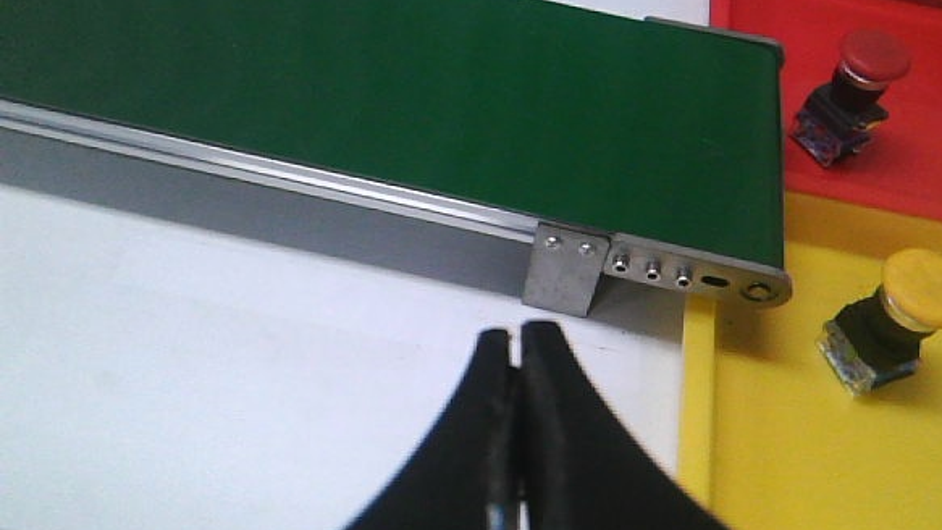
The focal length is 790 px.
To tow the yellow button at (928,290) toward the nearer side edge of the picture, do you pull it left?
no
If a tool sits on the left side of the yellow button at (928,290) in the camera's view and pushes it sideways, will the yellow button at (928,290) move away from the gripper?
yes
